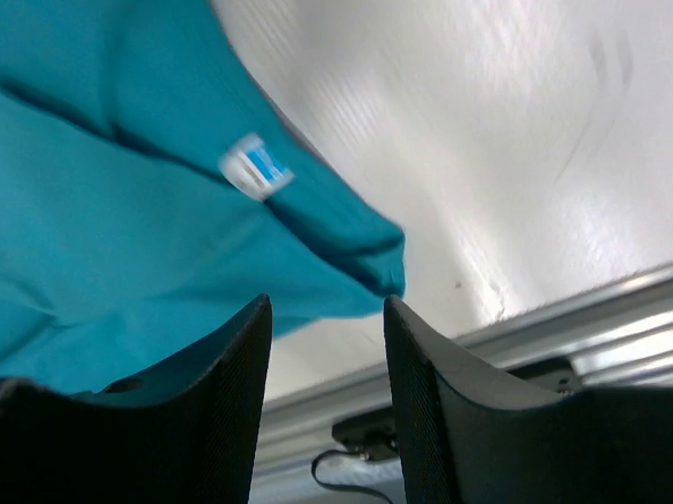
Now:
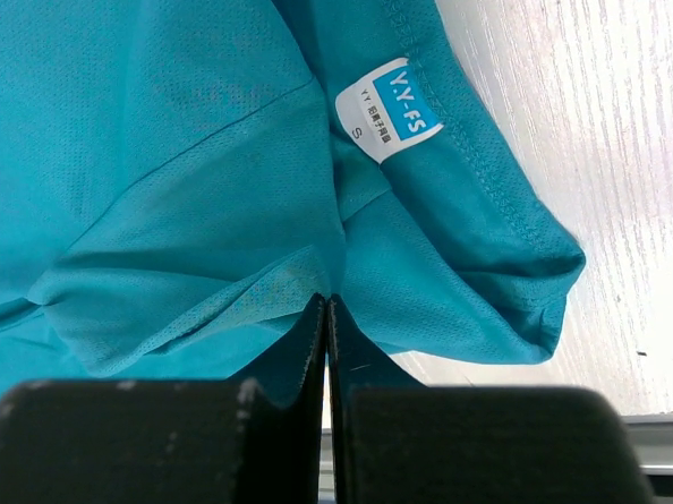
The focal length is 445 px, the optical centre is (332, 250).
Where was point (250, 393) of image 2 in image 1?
on the gripper
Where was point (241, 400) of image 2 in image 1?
on the gripper
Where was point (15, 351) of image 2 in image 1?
hidden
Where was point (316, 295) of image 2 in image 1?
moved
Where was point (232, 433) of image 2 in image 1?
on the gripper
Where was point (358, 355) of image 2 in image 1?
on the gripper
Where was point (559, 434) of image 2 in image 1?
on the gripper
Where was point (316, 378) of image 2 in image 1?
on the gripper
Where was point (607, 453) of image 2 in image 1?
on the gripper
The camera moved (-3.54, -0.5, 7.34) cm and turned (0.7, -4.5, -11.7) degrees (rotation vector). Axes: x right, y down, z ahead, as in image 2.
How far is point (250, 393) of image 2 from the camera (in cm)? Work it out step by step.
Match in image 1: it moves with the camera, so can't triangulate
Depth ≈ 3.5 cm
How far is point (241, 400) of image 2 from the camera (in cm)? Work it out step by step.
Match in image 1: it moves with the camera, so can't triangulate
Depth ≈ 3.4 cm
